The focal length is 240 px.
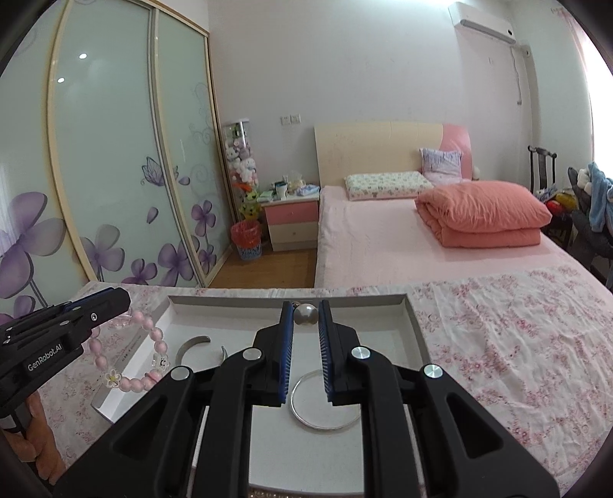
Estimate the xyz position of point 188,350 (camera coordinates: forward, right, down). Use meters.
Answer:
(0.251, -0.148, 0.128)

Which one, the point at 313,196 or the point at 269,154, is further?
the point at 269,154

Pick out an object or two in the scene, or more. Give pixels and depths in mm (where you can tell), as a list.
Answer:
- thin silver bangle (325, 402)
- open silver cuff (194, 342): 259 mm
- round pearl-like bead (305, 313): 124 mm

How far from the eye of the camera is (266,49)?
1579 mm

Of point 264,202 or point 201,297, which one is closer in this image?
point 201,297

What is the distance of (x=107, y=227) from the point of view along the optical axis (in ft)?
2.768

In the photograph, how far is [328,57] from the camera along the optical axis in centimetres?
158.9

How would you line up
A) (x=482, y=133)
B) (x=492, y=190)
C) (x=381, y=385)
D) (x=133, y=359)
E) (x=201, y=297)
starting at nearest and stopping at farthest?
1. (x=381, y=385)
2. (x=133, y=359)
3. (x=201, y=297)
4. (x=492, y=190)
5. (x=482, y=133)

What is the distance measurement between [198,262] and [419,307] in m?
1.630

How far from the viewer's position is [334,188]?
1981 millimetres

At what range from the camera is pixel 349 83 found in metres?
1.693

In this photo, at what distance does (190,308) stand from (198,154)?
1.744 m

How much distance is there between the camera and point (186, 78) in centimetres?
134.9

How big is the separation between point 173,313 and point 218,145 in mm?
2081

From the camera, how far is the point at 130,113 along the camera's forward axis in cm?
90.0

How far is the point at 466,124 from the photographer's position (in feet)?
5.553

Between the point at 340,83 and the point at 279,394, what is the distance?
2246 mm

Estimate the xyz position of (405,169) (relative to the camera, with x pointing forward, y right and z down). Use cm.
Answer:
(191.0, 89.8, -71.6)
